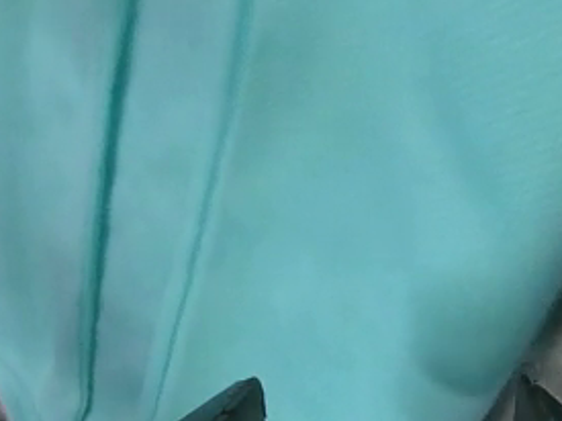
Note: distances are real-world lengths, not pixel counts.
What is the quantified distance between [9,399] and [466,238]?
0.323 m

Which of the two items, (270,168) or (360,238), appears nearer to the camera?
(360,238)

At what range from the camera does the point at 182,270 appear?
259mm

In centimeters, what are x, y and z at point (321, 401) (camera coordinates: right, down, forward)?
(1.1, 5.1, 21.2)

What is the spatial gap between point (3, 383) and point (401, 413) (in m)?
0.287

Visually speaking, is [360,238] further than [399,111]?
Yes

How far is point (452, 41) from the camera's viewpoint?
0.471 feet

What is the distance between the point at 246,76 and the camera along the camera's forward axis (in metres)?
0.206

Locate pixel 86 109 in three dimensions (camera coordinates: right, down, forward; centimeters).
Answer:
(-6.3, -3.2, 28.4)

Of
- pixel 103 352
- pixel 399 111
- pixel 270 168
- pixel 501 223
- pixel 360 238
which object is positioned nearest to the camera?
pixel 501 223

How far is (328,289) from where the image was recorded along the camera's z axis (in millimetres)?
199

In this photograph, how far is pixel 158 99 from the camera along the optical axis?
0.810ft

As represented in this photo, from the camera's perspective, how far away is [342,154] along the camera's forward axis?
7.11 inches

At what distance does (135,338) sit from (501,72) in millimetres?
208

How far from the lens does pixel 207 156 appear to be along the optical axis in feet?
0.763

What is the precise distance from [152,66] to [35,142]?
101 mm

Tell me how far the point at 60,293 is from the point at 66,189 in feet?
0.170

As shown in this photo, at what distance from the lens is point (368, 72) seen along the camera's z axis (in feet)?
0.545

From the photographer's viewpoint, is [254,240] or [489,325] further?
[254,240]

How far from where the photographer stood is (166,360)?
0.944 feet

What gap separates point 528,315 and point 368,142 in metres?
0.052

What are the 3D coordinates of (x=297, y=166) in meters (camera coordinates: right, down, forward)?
(0.004, -0.010, 0.197)

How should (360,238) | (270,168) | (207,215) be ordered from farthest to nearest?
(207,215) > (270,168) > (360,238)
